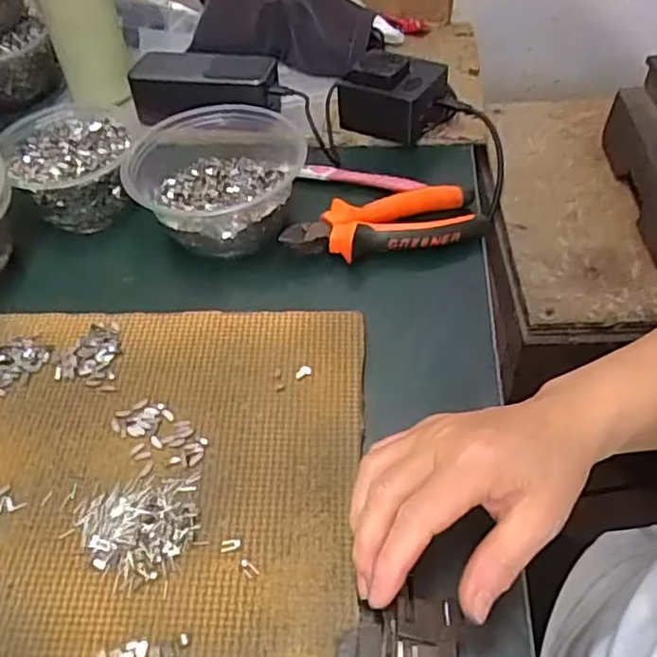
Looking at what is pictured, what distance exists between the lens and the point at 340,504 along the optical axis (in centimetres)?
36.1

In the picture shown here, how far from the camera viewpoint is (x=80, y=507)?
370mm

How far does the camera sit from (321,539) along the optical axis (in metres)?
0.349

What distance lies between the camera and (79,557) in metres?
0.350

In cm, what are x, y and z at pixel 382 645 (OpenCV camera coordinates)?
(2.5, 14.6, 30.6)

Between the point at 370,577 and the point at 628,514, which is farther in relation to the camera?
the point at 628,514

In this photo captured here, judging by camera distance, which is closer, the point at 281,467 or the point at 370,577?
the point at 370,577

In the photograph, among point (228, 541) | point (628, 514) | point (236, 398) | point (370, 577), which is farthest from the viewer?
point (628, 514)

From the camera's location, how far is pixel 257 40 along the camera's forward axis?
662mm

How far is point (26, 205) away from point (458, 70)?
419 millimetres

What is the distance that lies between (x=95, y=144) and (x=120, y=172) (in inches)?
2.57

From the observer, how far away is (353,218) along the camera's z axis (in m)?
0.492

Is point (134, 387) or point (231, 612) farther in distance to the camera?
point (134, 387)

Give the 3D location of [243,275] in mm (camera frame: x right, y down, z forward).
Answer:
(-65, -40, 511)

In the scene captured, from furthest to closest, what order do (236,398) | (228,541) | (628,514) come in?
1. (628,514)
2. (236,398)
3. (228,541)

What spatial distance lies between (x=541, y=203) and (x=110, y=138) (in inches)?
14.13

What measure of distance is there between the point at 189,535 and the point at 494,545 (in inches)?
6.21

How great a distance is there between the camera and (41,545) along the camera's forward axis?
357 millimetres

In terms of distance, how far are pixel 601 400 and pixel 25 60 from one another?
600mm

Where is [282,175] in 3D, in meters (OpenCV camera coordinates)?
(-0.037, -0.123, 0.535)

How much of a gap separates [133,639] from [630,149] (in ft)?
1.624

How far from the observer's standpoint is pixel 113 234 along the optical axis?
53.7 cm

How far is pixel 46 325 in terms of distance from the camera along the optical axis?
1.509 feet
